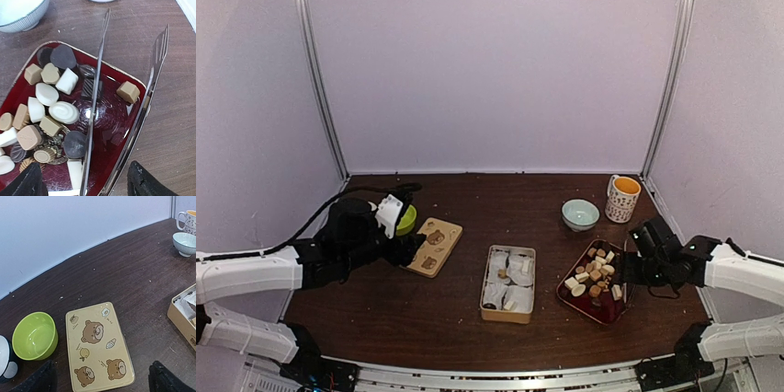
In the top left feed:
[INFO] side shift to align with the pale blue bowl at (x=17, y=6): 0.12 metres to the left
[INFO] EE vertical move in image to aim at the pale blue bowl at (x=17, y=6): up
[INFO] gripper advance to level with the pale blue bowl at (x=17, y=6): 0.20 metres
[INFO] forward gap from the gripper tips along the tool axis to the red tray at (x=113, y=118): 0.09 metres
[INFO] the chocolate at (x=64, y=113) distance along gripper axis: 0.08 metres
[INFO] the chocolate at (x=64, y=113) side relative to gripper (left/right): left
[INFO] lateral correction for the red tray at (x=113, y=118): right
